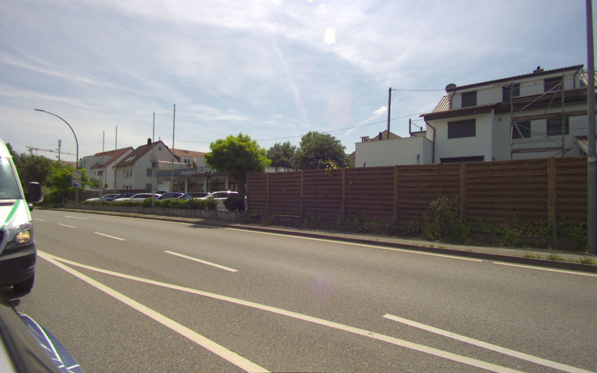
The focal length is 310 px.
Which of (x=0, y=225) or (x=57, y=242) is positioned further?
(x=57, y=242)

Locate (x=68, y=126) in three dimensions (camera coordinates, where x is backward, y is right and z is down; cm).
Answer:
(-3226, -2339, -601)

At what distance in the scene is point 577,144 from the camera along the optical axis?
19.1 meters

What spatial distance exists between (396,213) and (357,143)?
14.5 metres

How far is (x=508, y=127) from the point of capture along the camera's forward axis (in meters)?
21.3

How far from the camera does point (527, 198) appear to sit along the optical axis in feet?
24.8

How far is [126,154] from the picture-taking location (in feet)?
250

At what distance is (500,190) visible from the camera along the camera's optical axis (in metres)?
7.87

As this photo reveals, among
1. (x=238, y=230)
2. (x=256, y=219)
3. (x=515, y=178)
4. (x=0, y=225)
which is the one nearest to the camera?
(x=0, y=225)

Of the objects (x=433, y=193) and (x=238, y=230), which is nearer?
(x=433, y=193)

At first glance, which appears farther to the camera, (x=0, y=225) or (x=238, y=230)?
(x=238, y=230)

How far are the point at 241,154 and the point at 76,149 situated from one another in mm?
26813

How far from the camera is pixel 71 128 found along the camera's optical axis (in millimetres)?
32245

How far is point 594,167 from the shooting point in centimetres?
680

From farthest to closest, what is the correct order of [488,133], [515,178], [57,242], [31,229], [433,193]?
[488,133] → [57,242] → [433,193] → [515,178] → [31,229]

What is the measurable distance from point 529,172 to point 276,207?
851 cm

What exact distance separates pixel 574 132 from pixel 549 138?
7.05 feet

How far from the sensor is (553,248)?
22.5ft

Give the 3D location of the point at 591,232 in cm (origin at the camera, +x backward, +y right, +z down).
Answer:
(-676, 648, 100)

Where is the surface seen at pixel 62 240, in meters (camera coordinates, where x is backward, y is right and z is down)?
(-10.32, -7.68, 1.77)

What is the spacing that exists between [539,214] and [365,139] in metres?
16.5

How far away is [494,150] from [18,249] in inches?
963

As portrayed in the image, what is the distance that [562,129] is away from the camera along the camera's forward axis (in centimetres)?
1831
